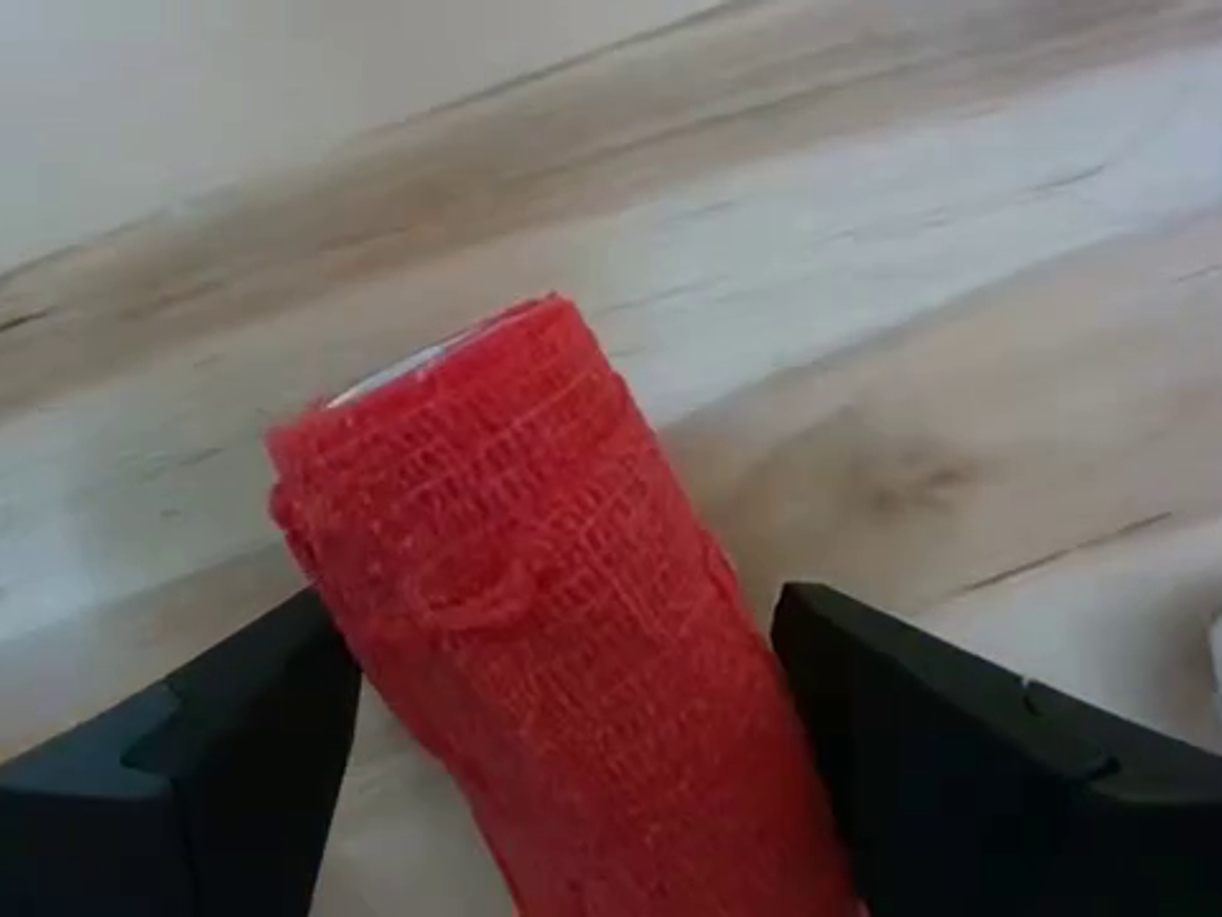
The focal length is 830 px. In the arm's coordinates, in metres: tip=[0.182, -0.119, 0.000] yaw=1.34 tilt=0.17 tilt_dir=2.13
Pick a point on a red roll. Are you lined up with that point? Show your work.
Red roll: pixel (548, 612)
Going straight down, the gripper lands at: (569, 611)
Error right in the image: about -0.008 m
Error up in the image: about 0.012 m
Image right, in the arm's axes = (cos(yaw), sin(yaw)) = (cos(1.34), sin(1.34)) = (0.229, 0.973)
Image up, in the arm's axes = (-sin(yaw), cos(yaw)) = (-0.973, 0.229)
Move = error right * image right + error up * image up = -0.008 * (0.229, 0.973) + 0.012 * (-0.973, 0.229) = (-0.014, -0.005) m
New position = tip + move = (0.182, -0.119) + (-0.014, -0.005) = (0.168, -0.124) m
Length of the move = sqrt((-0.014)^2 + (-0.005)^2) = 0.015 m
Lined up (within 0.02 m)? 0.015 < 0.02, so yes
